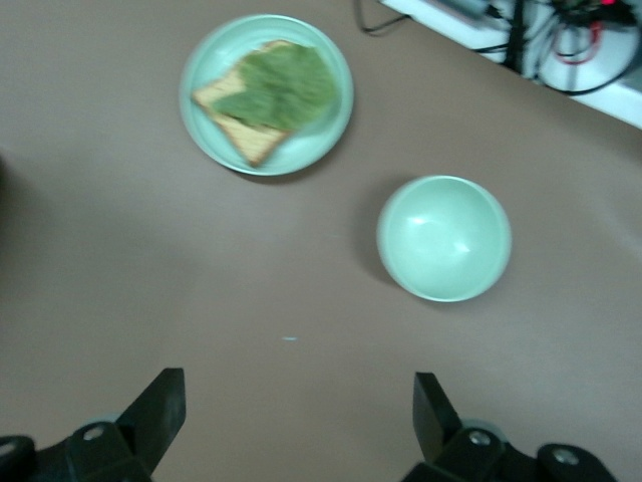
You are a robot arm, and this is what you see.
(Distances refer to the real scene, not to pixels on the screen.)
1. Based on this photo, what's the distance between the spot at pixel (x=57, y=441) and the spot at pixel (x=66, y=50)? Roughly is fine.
~48 cm
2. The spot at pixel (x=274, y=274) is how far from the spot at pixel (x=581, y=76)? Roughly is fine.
They're about 45 cm apart.
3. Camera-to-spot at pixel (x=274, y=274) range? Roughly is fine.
It's about 47 cm away.
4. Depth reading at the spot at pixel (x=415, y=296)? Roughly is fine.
Roughly 46 cm from the viewpoint.
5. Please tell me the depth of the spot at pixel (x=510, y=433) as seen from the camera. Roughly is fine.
Close to 45 cm.
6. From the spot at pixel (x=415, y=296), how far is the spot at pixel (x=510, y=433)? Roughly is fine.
Somewhere around 19 cm.
